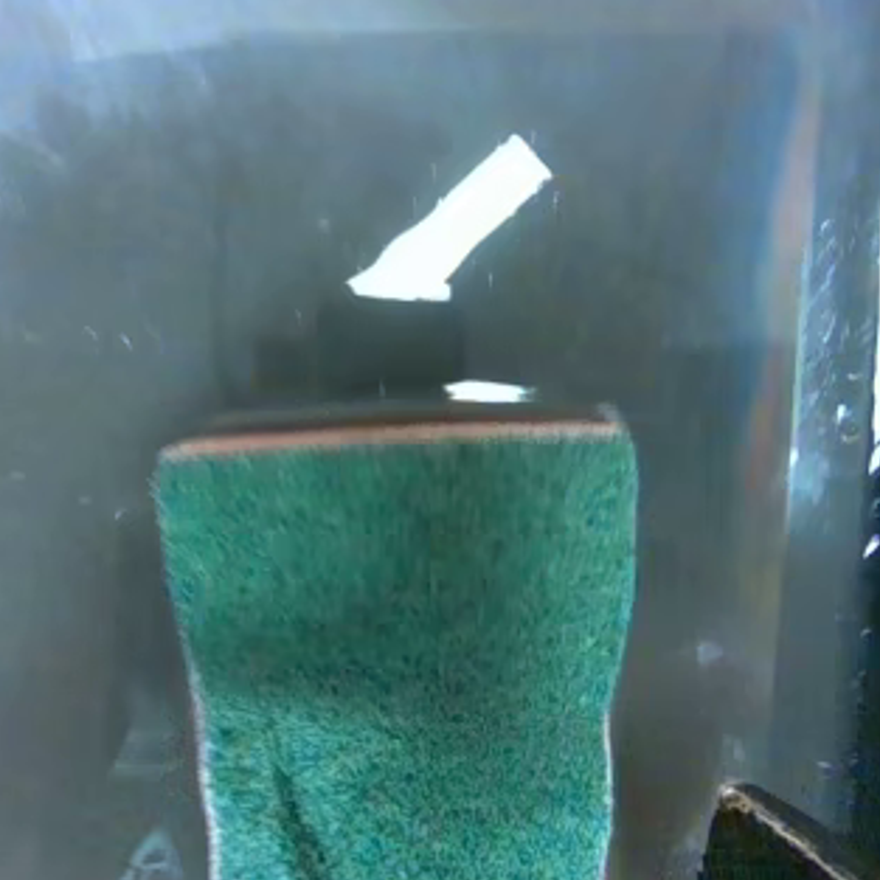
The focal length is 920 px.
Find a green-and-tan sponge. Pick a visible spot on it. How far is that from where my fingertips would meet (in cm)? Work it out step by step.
Where the fingertips would meet: pixel (330, 831), depth ≈ 9.5 cm
Green-and-tan sponge: pixel (400, 558), depth ≈ 10.4 cm
Forward = object depth - fingertip depth = 10.4 - 9.5 = 0.9 cm
Right of the fingertips ≈ 0.8 cm
Down from the fingertips ≈ -2.8 cm
Straight-line distance = sqrt(forward^2 + right^2 + down^2) = sqrt(0.9^2 + 0.8^2 + (-2.8)^2) = 3.0 cm
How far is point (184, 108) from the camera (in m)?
0.13
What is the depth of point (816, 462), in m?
0.13
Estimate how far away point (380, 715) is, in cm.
10.7
